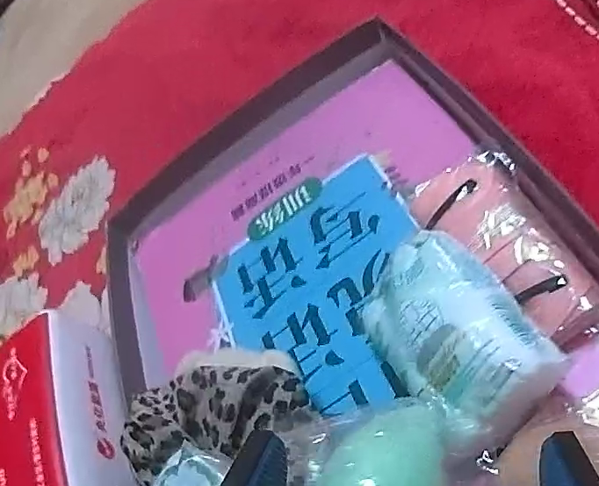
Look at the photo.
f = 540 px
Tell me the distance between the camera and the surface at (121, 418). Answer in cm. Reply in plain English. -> That's 25.8 cm.
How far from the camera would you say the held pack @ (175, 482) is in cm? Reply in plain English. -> The held pack @ (175, 482) sits about 17.0 cm away.
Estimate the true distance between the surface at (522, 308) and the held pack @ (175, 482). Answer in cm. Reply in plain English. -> 14.2 cm
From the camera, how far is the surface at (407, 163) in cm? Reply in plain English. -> I'd say 27.9 cm.
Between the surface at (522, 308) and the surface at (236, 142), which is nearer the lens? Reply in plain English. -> Should be the surface at (522, 308).
